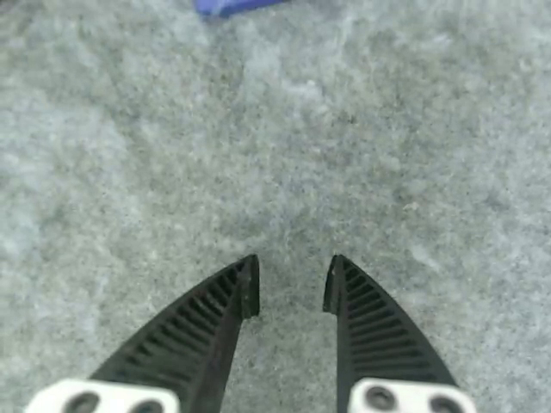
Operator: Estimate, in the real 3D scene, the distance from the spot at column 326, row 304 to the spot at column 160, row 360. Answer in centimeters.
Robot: 6.4 cm
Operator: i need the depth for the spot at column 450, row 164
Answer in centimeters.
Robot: 14.3 cm
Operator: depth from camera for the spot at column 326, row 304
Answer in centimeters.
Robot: 13.2 cm
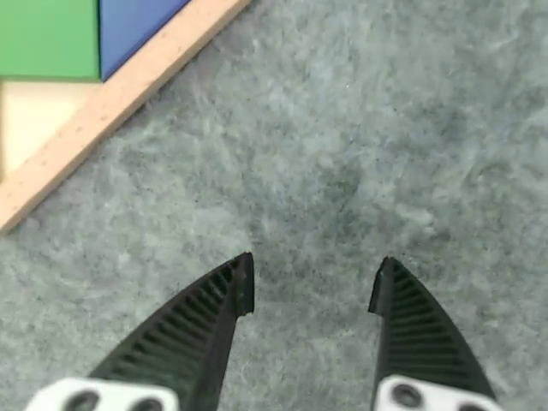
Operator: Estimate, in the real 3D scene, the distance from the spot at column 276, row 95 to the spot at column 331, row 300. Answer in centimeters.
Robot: 7.6 cm
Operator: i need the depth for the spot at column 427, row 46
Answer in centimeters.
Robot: 13.4 cm
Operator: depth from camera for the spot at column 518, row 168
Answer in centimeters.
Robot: 14.1 cm
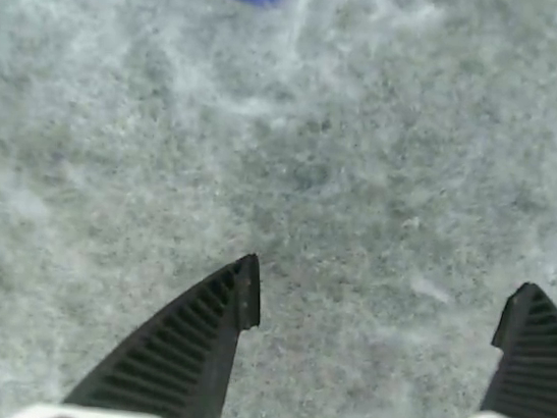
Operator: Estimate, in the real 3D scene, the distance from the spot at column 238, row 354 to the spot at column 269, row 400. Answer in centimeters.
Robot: 1.8 cm
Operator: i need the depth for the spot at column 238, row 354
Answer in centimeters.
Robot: 14.0 cm
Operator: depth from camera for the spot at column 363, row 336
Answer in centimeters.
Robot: 14.1 cm
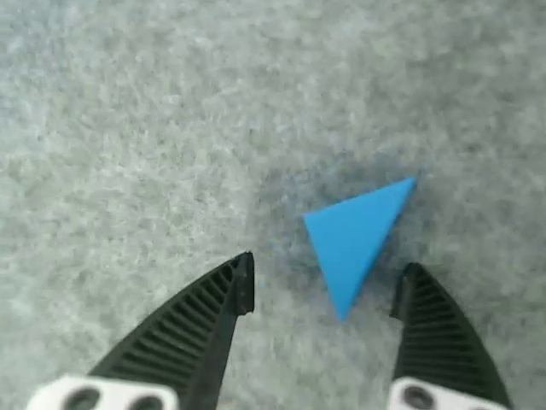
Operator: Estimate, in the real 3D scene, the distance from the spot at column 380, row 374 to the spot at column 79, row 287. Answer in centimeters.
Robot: 11.0 cm
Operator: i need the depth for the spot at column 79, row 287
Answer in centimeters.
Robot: 14.6 cm
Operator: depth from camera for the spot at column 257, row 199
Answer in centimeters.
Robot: 12.9 cm
